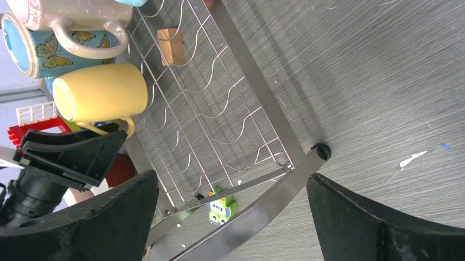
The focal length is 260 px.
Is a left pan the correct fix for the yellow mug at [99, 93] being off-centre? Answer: Yes.
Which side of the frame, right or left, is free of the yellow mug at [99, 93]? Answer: Right.
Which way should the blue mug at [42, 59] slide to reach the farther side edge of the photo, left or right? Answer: Right.
